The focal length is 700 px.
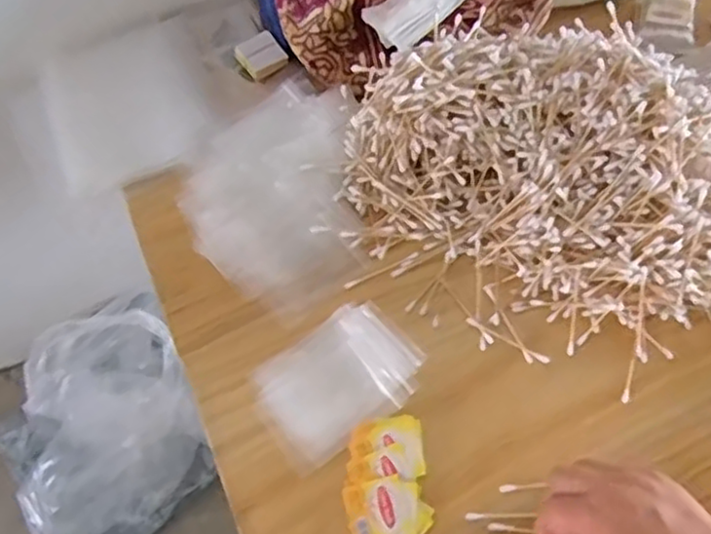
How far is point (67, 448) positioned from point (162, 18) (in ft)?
1.86

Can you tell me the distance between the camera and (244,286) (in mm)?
604

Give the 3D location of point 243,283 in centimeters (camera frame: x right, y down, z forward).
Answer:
(-9.7, 1.4, 60.6)

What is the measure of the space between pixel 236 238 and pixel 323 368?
0.15 metres

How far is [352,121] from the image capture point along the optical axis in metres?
0.64

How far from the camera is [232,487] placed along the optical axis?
1.734ft

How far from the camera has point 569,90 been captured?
59.4 centimetres

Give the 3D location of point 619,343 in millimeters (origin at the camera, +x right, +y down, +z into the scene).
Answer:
(212, 61, 561)

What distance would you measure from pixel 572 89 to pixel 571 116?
0.074 ft

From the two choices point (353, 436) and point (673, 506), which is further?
point (353, 436)

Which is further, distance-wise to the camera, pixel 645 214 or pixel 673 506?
pixel 645 214

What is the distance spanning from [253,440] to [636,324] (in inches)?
12.46

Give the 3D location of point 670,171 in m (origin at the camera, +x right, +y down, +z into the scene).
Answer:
(0.252, -0.076, 0.561)

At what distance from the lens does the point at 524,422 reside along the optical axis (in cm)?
54.8

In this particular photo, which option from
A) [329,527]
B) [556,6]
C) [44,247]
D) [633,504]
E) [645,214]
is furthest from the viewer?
[44,247]

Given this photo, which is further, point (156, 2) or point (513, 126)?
point (156, 2)

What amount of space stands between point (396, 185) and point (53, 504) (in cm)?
59.6

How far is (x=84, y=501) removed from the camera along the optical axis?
0.87 metres

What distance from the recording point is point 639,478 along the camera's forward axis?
0.44 meters

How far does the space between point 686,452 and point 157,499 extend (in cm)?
69.7

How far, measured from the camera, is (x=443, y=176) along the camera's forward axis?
62.8cm

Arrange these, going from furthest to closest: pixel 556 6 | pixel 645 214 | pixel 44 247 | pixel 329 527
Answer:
pixel 44 247, pixel 556 6, pixel 645 214, pixel 329 527

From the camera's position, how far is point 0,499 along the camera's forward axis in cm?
108.3
